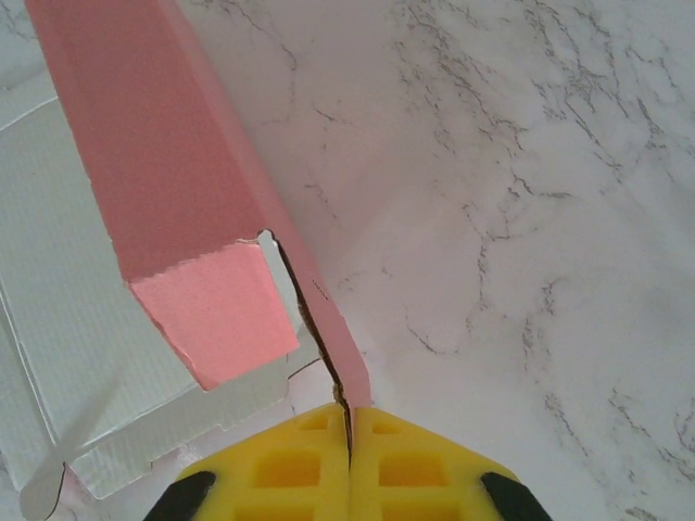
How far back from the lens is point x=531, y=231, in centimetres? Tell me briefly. 20.9 cm from the camera.
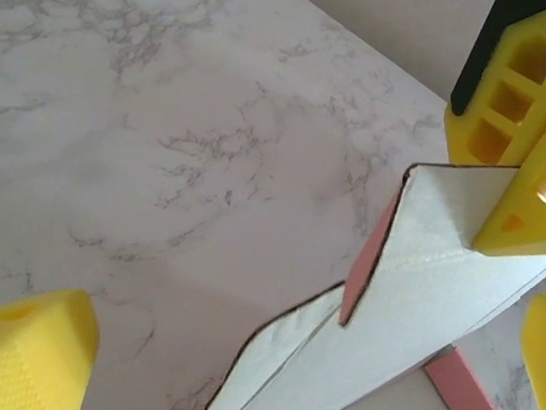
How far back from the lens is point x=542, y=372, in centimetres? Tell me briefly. 8.7 cm from the camera.
